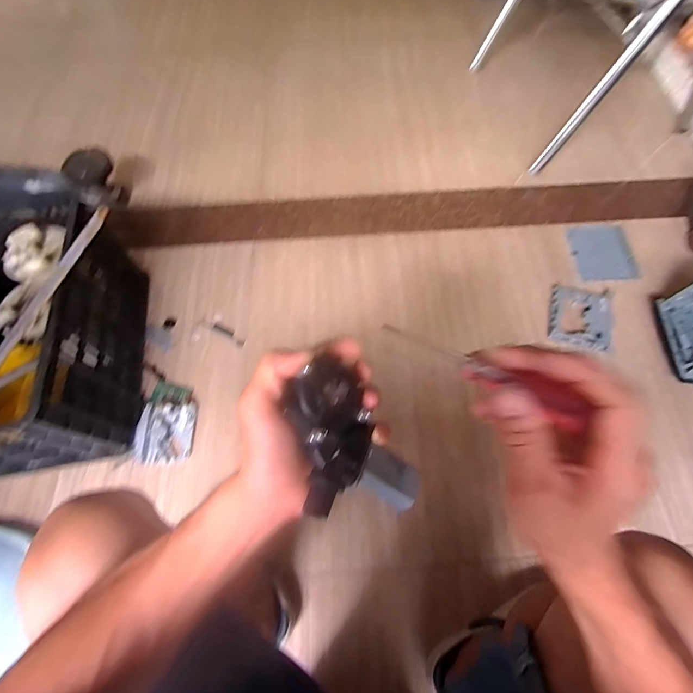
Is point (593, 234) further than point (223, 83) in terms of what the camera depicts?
No

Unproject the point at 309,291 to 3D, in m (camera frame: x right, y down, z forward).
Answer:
(-0.092, -0.139, 0.980)

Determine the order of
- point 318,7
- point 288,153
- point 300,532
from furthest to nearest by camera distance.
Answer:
point 318,7 → point 288,153 → point 300,532

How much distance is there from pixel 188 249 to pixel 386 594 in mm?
957

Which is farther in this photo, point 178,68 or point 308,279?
point 178,68

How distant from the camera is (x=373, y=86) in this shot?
1305mm

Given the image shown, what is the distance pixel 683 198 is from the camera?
1004mm

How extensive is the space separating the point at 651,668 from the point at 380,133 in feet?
4.32

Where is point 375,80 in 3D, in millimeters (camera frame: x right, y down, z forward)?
(102, -916, 1318)

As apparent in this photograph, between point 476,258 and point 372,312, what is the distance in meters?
0.32

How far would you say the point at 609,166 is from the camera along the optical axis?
1082 mm

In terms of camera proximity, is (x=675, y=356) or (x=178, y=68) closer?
(x=675, y=356)

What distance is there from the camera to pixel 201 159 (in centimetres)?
121.1

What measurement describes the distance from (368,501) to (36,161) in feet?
4.76

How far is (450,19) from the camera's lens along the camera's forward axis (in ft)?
4.69

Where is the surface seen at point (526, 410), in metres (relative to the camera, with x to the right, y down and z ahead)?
(0.099, 0.035, 0.206)

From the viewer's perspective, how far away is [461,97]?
124.7 centimetres

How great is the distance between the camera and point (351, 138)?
121.4cm

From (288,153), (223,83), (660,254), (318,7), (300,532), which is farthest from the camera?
(318,7)

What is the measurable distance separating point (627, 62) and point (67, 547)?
1272mm

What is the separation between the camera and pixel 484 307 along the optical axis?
2.994 ft

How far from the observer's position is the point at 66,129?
4.372ft

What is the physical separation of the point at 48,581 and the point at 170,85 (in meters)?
1.66
